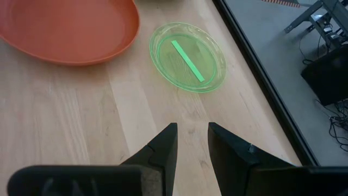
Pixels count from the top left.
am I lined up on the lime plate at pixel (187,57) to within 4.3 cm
yes

